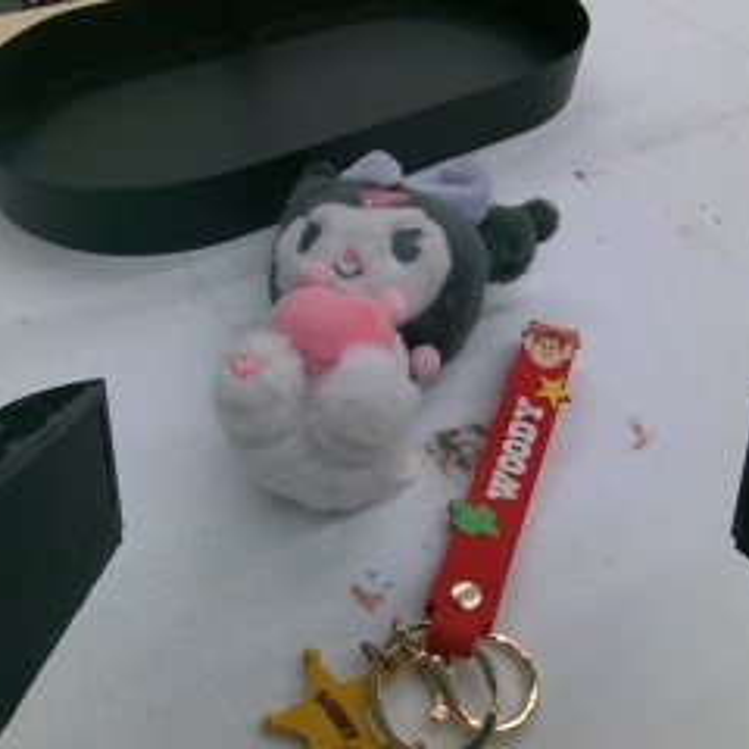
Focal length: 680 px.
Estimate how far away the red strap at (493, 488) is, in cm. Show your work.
True span ≈ 1.6 cm
Edges: (472, 482), (528, 500)
Apparent span = √((528 − 472)² + (500 − 482)²) = 59 px
Distance = focal length × true span / apparent span = 680 × 1.6 / 59 = 18.4 cm
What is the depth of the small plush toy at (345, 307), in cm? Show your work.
True span ≈ 5.7 cm
Edges: (274, 264), (442, 366)
Apparent span = √((442 − 274)² + (366 − 264)²) = 197 px
Distance = focal length × true span / apparent span = 680 × 5.7 / 197 = 19.7 cm
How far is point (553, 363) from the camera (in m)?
0.20
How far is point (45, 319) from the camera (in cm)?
22.8
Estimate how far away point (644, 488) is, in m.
0.19
